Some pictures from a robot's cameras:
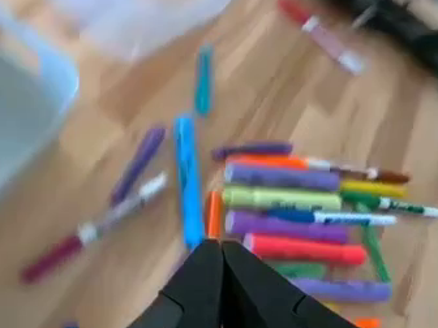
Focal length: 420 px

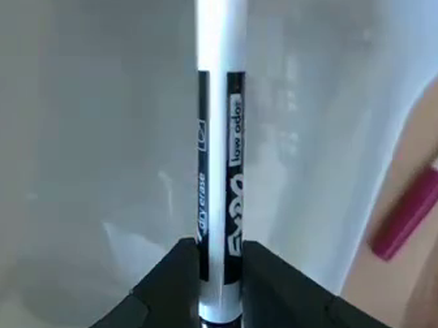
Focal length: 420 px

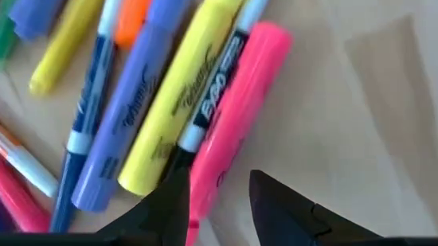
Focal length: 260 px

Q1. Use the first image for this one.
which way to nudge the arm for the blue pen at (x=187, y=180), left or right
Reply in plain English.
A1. To bring the tool in line with the blue pen at (x=187, y=180), nudge it left.

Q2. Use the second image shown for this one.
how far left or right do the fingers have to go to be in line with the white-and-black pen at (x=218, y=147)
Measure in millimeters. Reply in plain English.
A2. In the left-right direction, the white-and-black pen at (x=218, y=147) is displaced from the claw by 4 mm left.

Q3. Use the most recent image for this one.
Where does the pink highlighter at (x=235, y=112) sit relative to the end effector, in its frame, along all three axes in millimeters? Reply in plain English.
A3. In the end effector's own frame, reaching the pink highlighter at (x=235, y=112) takes a move of 5 mm right, 27 mm up and 14 mm forward.

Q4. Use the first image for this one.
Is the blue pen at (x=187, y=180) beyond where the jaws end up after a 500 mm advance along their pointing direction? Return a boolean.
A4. false

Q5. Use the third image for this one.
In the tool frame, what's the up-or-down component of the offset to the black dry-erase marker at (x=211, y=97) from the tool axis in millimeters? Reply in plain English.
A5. To line the gripper up with the black dry-erase marker at (x=211, y=97) in its own frame, it must move 33 mm up.

